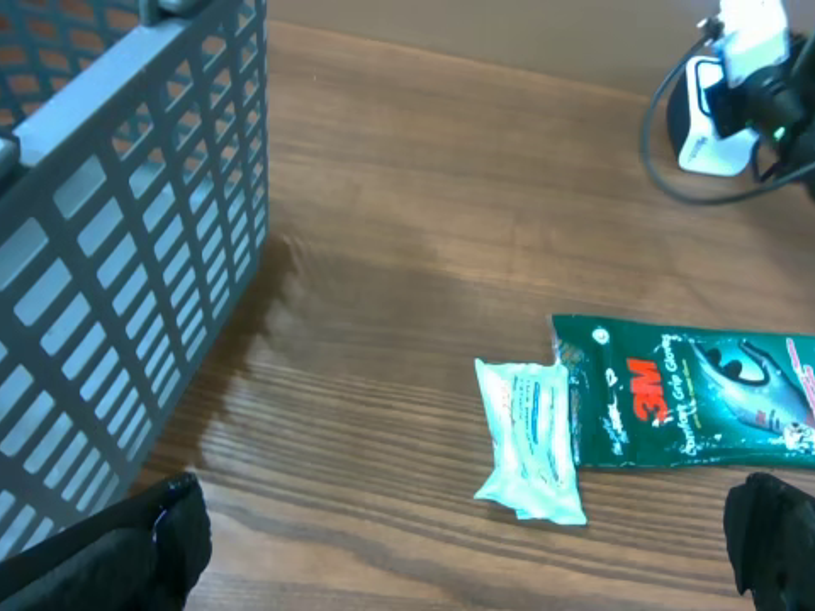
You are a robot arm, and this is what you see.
Query: Gripper needs to face the basket seen at 97,100. What's the shift across and up/down?
Result: 5.7 inches left and 2.0 inches up in the gripper's frame.
Query: Tell me the gap between the fingertips and the green pouch seen at 686,396.
Result: 16.3 inches in a straight line.
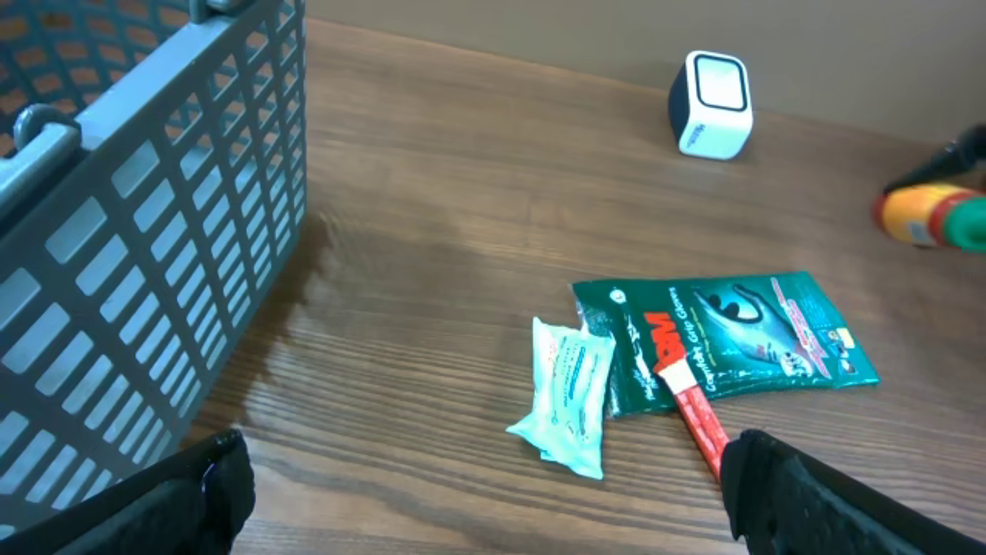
Query: Gripper needs to face the basket seen at 151,87. What's the shift across and up/down?
Result: 5.1 inches left and 2.2 inches up in the gripper's frame.
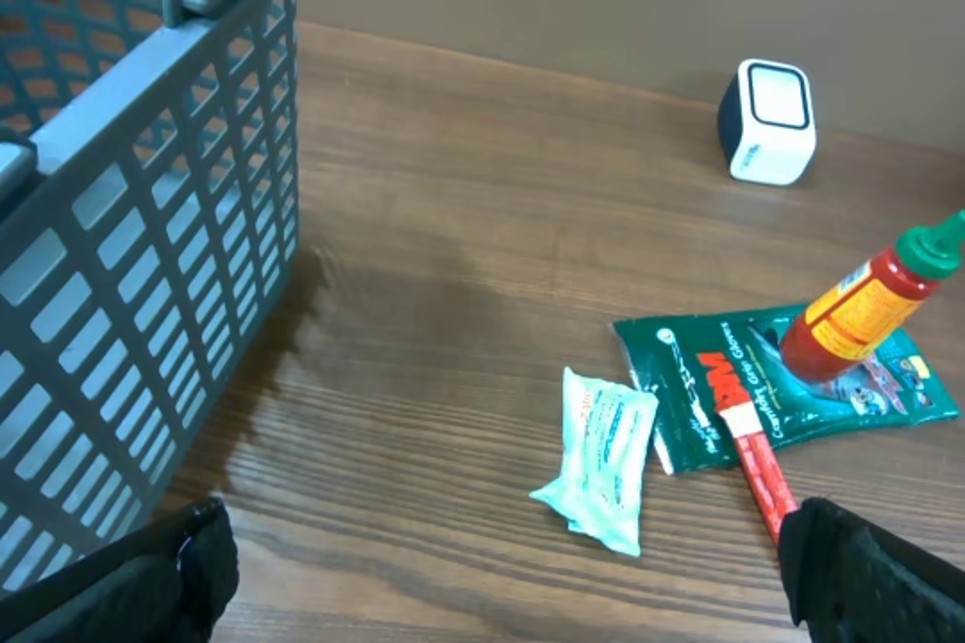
Query: Gripper needs to face the basket seen at 118,99. What's the shift across and up/down?
Result: 5.1 inches left and 2.2 inches up in the gripper's frame.
